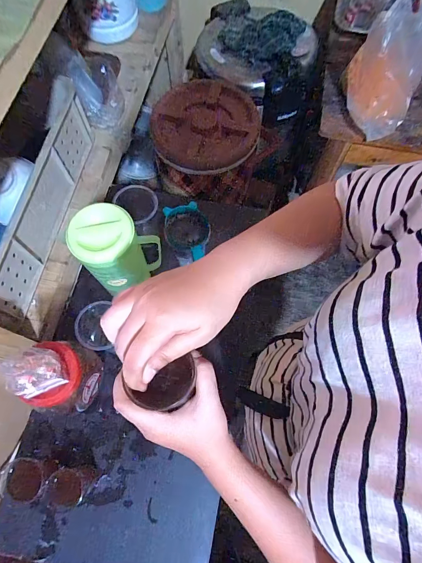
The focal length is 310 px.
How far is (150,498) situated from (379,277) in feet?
1.773

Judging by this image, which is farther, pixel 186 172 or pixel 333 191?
pixel 186 172

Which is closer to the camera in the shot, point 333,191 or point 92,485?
point 333,191

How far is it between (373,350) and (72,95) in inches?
34.17

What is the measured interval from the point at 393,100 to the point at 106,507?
3.352 feet

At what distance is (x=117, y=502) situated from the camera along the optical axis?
0.505 m

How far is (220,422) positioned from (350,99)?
86.6 centimetres

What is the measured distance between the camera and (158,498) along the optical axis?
1.673 ft

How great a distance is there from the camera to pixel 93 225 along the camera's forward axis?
0.515 m

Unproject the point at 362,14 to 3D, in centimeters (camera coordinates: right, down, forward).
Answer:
(40.5, -68.8, 94.4)

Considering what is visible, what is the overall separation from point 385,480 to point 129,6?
4.023ft

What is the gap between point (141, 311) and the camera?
0.240m

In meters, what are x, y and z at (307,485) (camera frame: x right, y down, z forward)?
(0.080, 0.172, 0.229)

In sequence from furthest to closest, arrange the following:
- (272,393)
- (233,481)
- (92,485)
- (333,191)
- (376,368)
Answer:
1. (92,485)
2. (272,393)
3. (333,191)
4. (233,481)
5. (376,368)

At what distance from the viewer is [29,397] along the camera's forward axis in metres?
0.440

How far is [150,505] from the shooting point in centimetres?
50.4

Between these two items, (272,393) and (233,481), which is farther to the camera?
(272,393)

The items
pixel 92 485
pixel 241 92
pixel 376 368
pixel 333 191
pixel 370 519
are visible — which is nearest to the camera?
pixel 370 519

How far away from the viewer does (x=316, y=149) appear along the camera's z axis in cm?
85.8

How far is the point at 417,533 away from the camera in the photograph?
0.157 m

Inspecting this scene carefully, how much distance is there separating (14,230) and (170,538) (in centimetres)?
65.2

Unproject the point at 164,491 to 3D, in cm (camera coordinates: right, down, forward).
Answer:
(-8.7, 40.1, 51.7)

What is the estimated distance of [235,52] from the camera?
3.296ft
